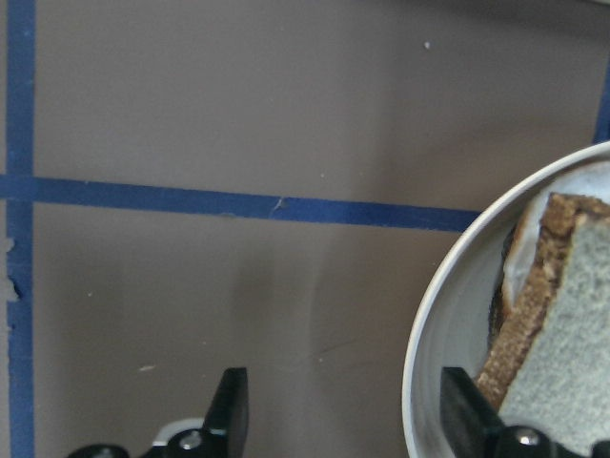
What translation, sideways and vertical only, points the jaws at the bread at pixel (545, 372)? Right by 7.6cm, then up by 0.5cm
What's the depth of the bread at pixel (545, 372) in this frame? 16.3cm
